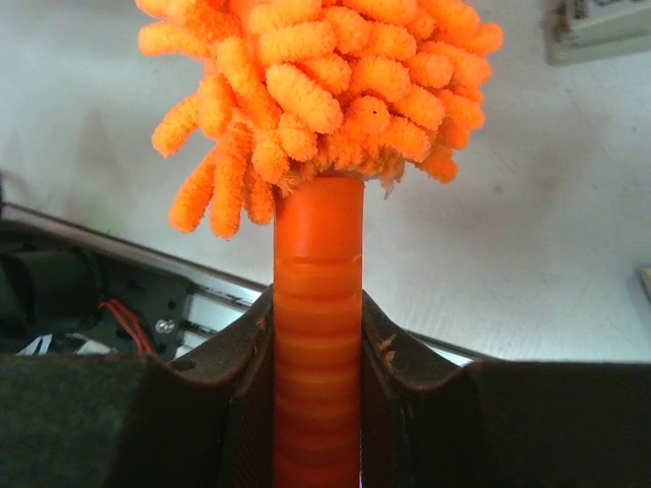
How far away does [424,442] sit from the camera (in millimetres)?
54

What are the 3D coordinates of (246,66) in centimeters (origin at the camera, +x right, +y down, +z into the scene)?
(-1.6, -3.8, 8.5)

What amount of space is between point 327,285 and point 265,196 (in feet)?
0.086

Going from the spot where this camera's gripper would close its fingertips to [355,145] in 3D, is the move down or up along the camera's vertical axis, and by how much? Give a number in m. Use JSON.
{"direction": "up", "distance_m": 0.041}

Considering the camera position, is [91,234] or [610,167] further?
[91,234]

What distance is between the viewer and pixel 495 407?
3.4 cm

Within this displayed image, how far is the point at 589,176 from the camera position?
0.772 feet

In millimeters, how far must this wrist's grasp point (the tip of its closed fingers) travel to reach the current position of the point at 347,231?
53

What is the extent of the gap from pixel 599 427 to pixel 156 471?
41 millimetres

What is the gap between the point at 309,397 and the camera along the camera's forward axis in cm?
9.9

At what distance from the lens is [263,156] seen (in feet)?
0.283

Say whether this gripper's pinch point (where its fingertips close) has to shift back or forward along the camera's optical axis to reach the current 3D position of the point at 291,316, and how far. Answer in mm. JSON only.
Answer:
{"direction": "back", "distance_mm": 48}

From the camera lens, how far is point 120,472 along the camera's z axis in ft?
0.110

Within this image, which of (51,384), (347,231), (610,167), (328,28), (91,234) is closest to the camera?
(51,384)

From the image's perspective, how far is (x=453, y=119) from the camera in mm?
103

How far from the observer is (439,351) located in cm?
26.1

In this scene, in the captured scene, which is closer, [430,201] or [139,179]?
[430,201]

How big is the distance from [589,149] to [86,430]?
27.8 cm

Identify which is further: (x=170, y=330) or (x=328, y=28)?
(x=170, y=330)

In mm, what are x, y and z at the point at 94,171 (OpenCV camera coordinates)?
(-191, -64, 331)

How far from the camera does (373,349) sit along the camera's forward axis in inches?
3.54

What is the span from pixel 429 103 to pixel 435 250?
0.583 feet

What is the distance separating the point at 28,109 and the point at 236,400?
40.5 centimetres

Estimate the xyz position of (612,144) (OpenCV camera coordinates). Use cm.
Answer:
(16.8, -6.0, 23.2)

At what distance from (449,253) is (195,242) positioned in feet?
0.607

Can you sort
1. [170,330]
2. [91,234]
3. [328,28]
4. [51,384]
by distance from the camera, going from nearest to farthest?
[51,384] < [328,28] < [170,330] < [91,234]

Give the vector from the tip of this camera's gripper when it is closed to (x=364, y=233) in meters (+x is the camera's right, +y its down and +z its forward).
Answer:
(0.029, -0.028, 0.122)
